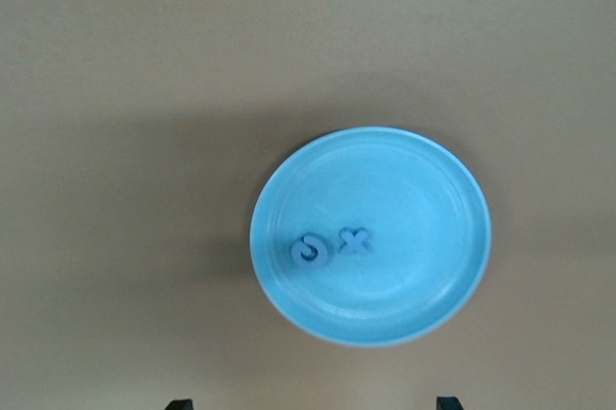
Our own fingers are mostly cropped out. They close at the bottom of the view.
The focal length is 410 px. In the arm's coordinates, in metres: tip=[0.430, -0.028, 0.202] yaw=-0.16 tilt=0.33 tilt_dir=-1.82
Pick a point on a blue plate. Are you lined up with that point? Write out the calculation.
Blue plate: pixel (372, 224)
Going straight down, the gripper lands at: (333, 223)
Gap right in the image ≈ 0.033 m
Gap up in the image ≈ -0.002 m
Image right, in the arm's axes = (cos(yaw), sin(yaw)) = (cos(-0.16), sin(-0.16)) = (0.987, -0.159)
Image up, in the arm's axes = (-sin(yaw), cos(yaw)) = (0.159, 0.987)
Move = gap right · image right + gap up · image up = 0.033 · (0.987, -0.159) + (-0.002) · (0.159, 0.987) = (0.032, -0.007) m
Goal = tip + move = (0.430, -0.028) + (0.032, -0.007) = (0.462, -0.035) m
Length of the move = √(0.032² + (-0.007)²) = 0.033 m
Lined up (within 0.02 m)? 0.033 ≥ 0.02, so no
